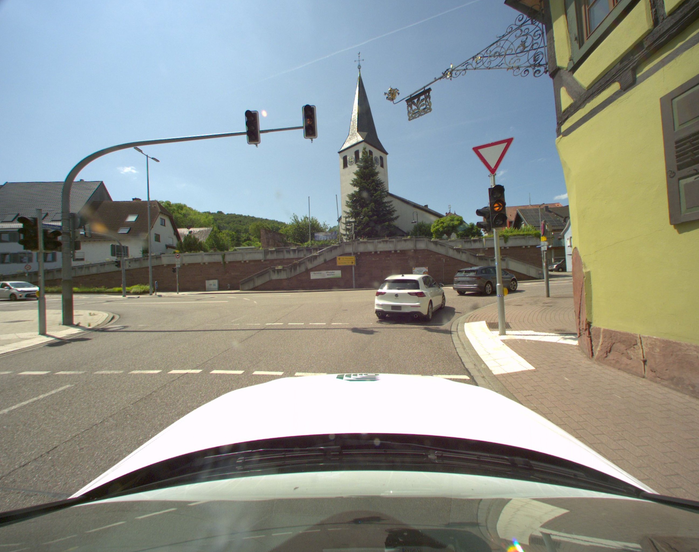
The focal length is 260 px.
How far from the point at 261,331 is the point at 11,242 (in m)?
52.6

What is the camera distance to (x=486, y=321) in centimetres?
742

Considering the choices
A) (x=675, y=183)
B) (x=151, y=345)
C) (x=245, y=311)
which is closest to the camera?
(x=675, y=183)

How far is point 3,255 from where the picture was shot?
36375 millimetres

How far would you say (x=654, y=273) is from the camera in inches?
116

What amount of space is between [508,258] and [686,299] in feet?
97.6

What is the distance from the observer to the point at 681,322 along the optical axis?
8.95ft

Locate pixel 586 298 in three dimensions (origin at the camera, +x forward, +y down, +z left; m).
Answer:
(3.84, 0.33, -3.55)

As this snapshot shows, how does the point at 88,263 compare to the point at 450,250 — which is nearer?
the point at 450,250

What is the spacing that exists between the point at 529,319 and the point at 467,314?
171 centimetres

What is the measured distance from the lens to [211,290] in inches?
1285

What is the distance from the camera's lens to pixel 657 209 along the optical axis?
2896 millimetres

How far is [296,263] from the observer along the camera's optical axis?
97.6 ft

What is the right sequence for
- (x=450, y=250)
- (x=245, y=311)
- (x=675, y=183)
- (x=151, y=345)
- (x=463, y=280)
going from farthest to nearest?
(x=450, y=250) → (x=463, y=280) → (x=245, y=311) → (x=151, y=345) → (x=675, y=183)

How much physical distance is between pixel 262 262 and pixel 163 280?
40.2 ft

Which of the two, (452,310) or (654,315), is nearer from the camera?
(654,315)

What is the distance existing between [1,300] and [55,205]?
27.2m

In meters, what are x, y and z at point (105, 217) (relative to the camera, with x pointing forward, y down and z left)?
(39.23, -8.47, 35.89)

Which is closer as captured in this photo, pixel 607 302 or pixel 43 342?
pixel 607 302

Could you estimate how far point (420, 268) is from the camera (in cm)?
2934

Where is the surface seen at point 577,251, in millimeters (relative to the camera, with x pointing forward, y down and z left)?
(3975, -381, -3533)

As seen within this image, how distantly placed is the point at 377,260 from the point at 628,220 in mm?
26380

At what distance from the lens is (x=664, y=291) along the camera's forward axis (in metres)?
2.87
